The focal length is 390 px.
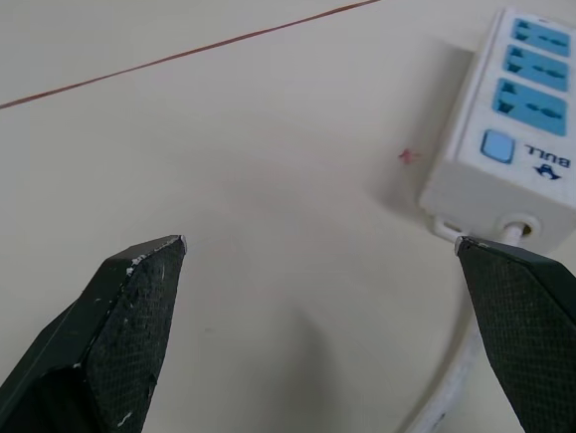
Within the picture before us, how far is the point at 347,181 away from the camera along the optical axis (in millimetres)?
182

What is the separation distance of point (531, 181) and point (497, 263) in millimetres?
79

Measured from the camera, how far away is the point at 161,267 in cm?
8.5

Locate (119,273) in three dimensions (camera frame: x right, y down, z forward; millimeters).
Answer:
(-30, 10, 70)

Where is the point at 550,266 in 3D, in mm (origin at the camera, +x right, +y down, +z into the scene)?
(50, 9, 74)

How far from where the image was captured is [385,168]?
19.1 centimetres

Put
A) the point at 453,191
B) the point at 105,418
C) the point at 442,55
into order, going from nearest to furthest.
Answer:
the point at 105,418, the point at 453,191, the point at 442,55

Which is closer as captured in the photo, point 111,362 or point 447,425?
point 111,362

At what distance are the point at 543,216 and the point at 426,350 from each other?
2.70 inches

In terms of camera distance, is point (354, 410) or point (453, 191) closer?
point (354, 410)

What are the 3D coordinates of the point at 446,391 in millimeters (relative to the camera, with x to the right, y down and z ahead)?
(48, 53, 118)

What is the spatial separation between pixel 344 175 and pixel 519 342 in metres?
0.12

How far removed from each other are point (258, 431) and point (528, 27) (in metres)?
0.26

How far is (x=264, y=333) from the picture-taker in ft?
0.42

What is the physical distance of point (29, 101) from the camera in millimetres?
186

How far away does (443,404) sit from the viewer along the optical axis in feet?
0.38

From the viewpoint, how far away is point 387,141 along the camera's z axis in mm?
204

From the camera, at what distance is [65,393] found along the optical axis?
0.180 ft

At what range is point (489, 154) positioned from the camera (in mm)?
149

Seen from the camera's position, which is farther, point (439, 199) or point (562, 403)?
point (439, 199)

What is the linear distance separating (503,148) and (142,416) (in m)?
0.15

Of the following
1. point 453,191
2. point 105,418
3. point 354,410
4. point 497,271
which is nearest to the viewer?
point 105,418

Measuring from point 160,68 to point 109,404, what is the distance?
0.20m
